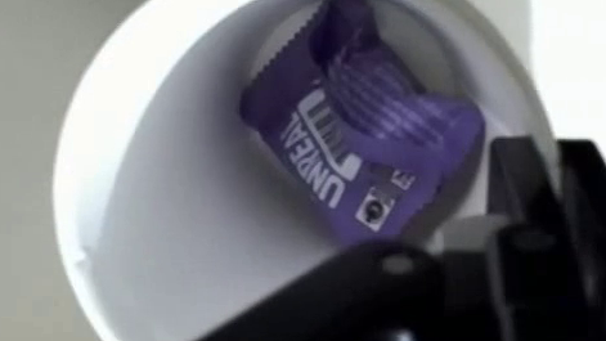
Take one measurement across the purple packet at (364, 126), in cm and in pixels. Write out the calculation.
Physical span ≈ 3.9 cm
Edges: (303, 189), (415, 76)
Apparent span = √((415 - 303)² + (189 - 76)²) = 159 px
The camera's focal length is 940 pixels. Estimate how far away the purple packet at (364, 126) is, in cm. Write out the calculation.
Depth = focal length · physical span / apparent span = 940 · 3.9 / 159 = 23.1 cm
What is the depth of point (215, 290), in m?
0.20
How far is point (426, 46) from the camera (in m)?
0.24
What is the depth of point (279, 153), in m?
0.24
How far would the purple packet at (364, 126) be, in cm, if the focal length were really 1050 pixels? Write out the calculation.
Depth = focal length · physical span / apparent span = 1050 · 3.9 / 159 = 25.8 cm
